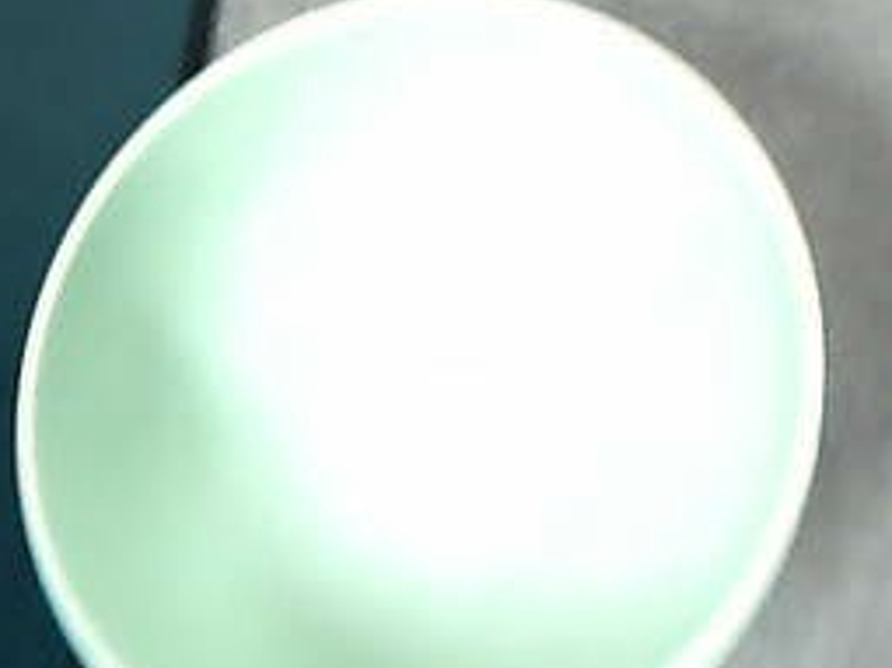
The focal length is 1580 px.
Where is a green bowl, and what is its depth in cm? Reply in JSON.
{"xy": [425, 389], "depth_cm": 31.8}
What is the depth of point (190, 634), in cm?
28.3
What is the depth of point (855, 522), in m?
0.286
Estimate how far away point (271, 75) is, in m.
0.284
